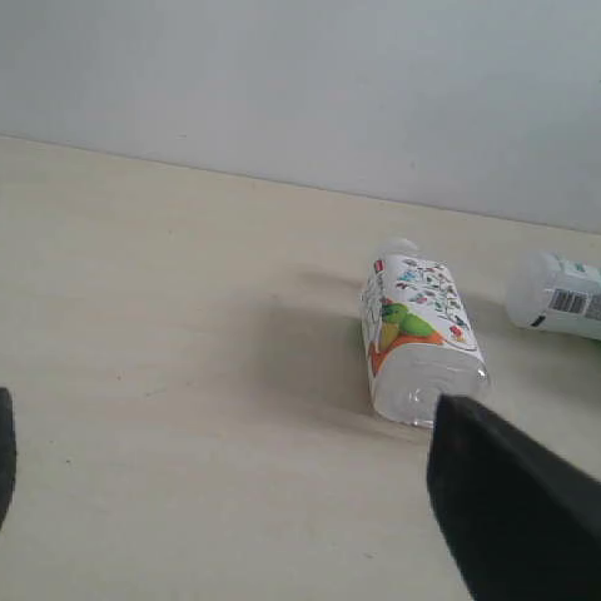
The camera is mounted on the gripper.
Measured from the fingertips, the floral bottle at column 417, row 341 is 26.7 cm away.
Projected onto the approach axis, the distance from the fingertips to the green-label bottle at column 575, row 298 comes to 33.7 cm.
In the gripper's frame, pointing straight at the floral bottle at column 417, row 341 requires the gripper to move down.
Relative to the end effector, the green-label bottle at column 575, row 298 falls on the right.
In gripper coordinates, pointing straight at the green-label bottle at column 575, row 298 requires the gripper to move down.
